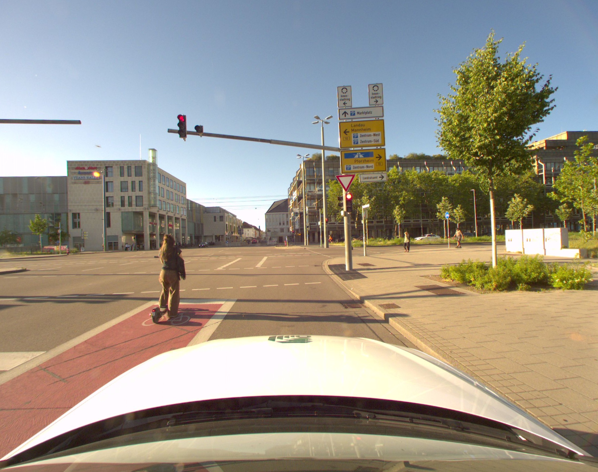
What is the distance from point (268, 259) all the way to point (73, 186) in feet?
213

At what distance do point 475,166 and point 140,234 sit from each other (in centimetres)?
8184

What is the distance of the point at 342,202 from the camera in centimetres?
5976

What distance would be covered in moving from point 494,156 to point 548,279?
11.0ft

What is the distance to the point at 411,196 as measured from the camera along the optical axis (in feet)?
180

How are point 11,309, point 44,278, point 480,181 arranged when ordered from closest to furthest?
point 11,309 → point 480,181 → point 44,278

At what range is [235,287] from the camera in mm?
7953

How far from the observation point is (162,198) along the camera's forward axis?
6854cm

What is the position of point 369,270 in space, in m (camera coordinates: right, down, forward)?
(2.86, 1.39, 10.86)

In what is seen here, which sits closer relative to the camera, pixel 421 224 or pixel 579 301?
pixel 579 301

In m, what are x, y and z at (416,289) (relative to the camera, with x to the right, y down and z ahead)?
(2.99, 1.36, 6.91)

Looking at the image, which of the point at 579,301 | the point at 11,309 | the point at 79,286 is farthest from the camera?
the point at 79,286

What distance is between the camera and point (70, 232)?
57.5 m

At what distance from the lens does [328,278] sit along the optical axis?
929cm

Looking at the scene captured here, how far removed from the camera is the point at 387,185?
60829 millimetres

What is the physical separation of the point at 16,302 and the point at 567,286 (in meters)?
13.0

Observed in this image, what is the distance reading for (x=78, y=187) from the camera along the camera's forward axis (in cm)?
5788

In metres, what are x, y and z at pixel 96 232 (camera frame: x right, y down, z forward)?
(-46.83, -0.83, 58.28)

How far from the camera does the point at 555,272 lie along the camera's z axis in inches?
253

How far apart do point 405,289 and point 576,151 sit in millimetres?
21062

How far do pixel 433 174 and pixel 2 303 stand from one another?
67.8 meters

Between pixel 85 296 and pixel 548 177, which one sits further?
pixel 548 177

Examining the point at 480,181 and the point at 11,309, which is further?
the point at 480,181
